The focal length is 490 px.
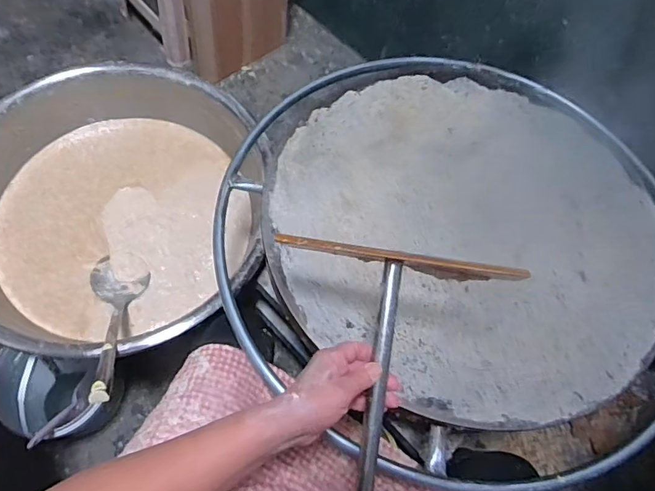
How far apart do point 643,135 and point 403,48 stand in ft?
2.228

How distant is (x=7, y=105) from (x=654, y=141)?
1.374 metres

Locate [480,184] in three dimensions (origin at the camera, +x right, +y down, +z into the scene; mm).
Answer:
(226, -91, 754)

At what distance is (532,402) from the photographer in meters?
0.615

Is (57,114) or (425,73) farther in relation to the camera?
(57,114)

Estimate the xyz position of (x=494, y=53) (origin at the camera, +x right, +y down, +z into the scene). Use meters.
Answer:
(0.421, -0.492, 1.296)

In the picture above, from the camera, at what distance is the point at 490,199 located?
743mm

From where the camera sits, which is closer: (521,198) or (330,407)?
(330,407)

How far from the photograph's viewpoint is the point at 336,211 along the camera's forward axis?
2.332 feet

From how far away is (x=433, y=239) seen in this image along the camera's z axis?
0.711 meters

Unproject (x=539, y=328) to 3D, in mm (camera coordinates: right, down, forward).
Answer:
(276, 111, 665)

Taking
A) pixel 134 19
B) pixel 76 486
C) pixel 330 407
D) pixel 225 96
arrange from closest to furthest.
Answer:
pixel 76 486
pixel 330 407
pixel 225 96
pixel 134 19

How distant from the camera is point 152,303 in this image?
892mm

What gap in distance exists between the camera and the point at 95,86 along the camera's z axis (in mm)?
1034

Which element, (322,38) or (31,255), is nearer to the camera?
(31,255)

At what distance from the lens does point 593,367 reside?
2.115 ft

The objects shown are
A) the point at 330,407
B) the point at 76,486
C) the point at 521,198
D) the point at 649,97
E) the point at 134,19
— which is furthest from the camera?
the point at 134,19

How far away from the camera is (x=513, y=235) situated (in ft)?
2.375

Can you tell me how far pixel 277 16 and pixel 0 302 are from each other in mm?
1153

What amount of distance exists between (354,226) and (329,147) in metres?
0.142

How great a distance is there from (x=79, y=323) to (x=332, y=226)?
51.4 centimetres

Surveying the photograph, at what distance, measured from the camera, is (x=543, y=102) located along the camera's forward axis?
2.779 feet

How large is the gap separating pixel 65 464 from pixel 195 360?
57.5 cm
